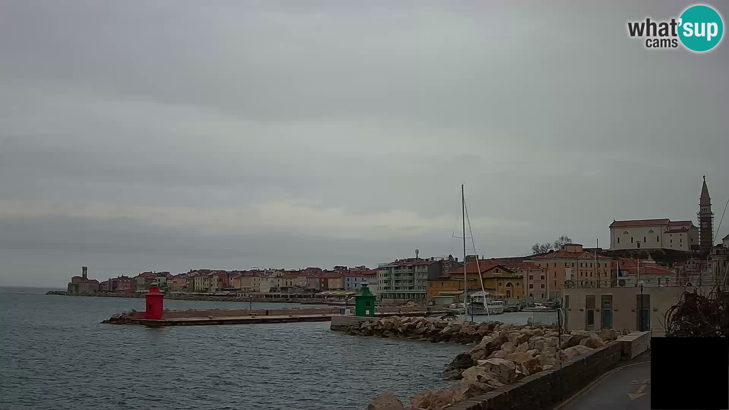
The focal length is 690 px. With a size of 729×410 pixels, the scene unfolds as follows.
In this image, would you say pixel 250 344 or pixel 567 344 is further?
pixel 250 344

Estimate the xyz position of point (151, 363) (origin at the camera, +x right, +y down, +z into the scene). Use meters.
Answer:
(-10.44, 7.75, 33.81)

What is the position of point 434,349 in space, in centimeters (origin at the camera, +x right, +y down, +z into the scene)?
(413, 859, 4094)

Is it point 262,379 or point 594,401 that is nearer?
point 594,401

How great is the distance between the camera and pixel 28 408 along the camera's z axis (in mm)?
22031

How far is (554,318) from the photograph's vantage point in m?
45.7

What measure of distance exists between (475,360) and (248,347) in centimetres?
1808

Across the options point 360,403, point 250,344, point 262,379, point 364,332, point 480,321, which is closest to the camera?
point 360,403

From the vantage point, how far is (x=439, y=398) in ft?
47.2

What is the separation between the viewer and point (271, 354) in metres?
38.0

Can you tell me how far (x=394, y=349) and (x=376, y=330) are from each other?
1085 centimetres

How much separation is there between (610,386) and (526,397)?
182 inches

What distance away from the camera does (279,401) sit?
22906mm

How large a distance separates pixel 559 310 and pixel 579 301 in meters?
22.6

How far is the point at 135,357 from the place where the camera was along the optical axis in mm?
36719

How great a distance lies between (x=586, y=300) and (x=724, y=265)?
12.5 metres

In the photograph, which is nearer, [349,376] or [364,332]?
[349,376]

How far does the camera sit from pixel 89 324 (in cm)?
7100

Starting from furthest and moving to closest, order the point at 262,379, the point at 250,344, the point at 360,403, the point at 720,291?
1. the point at 250,344
2. the point at 262,379
3. the point at 360,403
4. the point at 720,291

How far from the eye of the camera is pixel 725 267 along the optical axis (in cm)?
1805

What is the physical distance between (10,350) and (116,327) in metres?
18.9

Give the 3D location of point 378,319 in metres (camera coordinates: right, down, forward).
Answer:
(1.12, 8.98, 54.34)

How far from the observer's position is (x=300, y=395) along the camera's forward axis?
940 inches
